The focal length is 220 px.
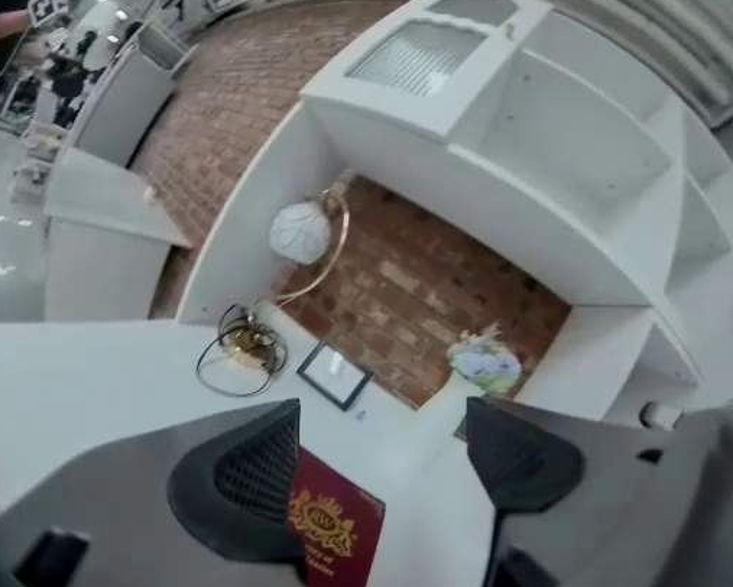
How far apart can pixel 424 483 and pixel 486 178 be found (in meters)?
0.576

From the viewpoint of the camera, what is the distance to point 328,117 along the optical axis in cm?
35.6

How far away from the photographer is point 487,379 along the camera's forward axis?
34.1 cm

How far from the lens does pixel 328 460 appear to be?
0.327 meters

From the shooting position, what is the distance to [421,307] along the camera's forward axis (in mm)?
565

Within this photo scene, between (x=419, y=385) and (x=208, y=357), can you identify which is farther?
(x=419, y=385)

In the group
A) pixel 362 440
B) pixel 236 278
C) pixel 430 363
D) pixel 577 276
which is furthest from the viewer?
pixel 430 363

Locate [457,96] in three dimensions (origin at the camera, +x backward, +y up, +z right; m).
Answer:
(-0.239, 0.292, 0.128)

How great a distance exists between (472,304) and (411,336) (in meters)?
0.182

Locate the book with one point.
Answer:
(334,557)

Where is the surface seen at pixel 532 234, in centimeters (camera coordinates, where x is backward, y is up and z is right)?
(-29.9, 9.8, 27.5)

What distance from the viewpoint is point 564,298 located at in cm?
40.3

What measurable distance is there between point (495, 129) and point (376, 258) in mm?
490

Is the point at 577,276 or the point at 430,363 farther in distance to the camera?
the point at 430,363

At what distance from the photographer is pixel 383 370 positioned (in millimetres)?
584

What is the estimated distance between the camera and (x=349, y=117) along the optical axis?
32.5cm

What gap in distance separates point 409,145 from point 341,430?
21.67 inches

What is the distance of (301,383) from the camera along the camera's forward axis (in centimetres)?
48.8
